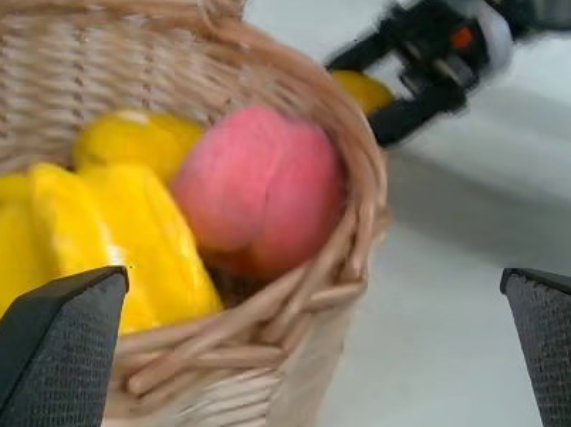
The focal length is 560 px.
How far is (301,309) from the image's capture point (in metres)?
0.137

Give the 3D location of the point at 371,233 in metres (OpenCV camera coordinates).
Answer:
(0.024, 0.006, 0.161)

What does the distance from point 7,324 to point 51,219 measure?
0.096 m

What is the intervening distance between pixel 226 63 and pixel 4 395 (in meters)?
0.211

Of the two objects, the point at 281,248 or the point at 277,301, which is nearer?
the point at 277,301

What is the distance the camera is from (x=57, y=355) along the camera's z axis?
0.071 meters

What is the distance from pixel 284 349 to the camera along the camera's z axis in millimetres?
133

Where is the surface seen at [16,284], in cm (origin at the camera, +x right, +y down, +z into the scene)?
(-8.4, 2.2, 17.1)

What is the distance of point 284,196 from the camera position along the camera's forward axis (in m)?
0.196

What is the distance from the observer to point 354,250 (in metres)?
0.155

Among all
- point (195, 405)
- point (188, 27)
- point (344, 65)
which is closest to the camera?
point (195, 405)

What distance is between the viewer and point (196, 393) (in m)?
0.127

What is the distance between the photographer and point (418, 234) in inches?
12.03

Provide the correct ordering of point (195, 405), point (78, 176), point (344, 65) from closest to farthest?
point (195, 405)
point (78, 176)
point (344, 65)

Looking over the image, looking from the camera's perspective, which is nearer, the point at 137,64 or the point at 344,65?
the point at 137,64

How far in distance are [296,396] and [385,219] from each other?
0.062m

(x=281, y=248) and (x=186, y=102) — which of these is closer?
(x=281, y=248)

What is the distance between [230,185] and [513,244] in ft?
0.617

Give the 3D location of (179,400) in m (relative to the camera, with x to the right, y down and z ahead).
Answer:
(-0.024, 0.043, 0.124)

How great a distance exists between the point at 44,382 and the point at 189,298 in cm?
9.3

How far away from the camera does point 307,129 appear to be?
21.4cm

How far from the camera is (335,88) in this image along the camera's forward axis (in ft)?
0.709
